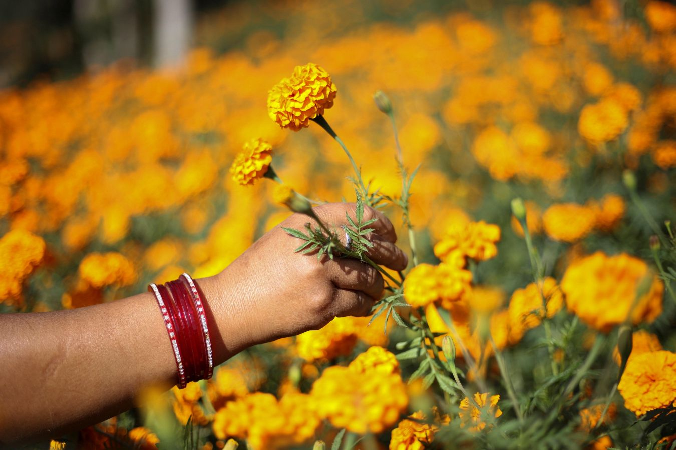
**Question:** Give the depth of the red bangle seen at <202, 322> relative to the camera. [centimeters]
**Answer:** 39.5 cm

**Question:** Depth estimate for the yellow marigold flower seen at <611, 291>, please. [centimeters]
**Answer:** 33.4 cm

**Question:** What distance separates point <615, 292> from the camera? [centimeters]
**Answer:** 33.3 cm

**Question:** Please report the distance between the lens and point <18, 367>. [centimeters]
**Answer:** 35.8 cm

**Question:** For this image, determine the depth of point <283, 254>. [centimeters]
**Answer:** 39.3 cm

**Question:** At what distance from the camera does point <59, 380> appear? [centimeters]
**Answer:** 36.7 cm

